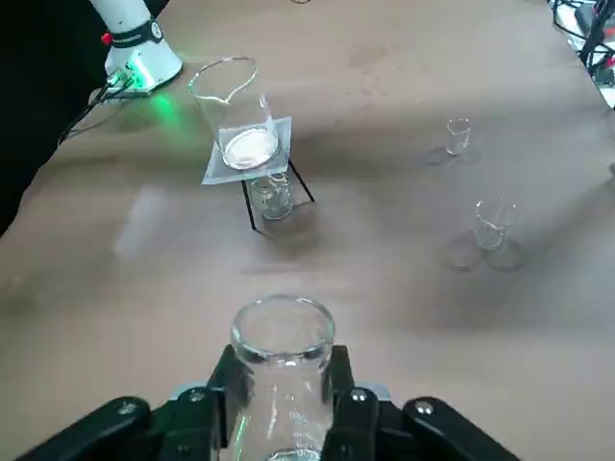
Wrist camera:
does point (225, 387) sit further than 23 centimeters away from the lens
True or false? false
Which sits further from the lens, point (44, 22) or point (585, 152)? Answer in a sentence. Between point (44, 22) and point (585, 152), the one that lies farther from the camera is point (44, 22).
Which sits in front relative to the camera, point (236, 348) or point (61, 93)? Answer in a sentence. Between point (61, 93) and point (236, 348), the nearer to the camera turns out to be point (236, 348).
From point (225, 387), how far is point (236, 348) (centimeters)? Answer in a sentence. Measured point to point, point (225, 387) and point (236, 348) are 2 centimeters apart.
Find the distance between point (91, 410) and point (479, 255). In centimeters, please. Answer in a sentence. The distance separating point (91, 410) and point (479, 255) is roughly 57 centimeters.
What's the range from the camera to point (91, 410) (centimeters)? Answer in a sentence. The camera sees point (91, 410) at a depth of 50 centimeters.
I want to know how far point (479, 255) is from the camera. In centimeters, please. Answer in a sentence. Point (479, 255) lies at roughly 51 centimeters from the camera.
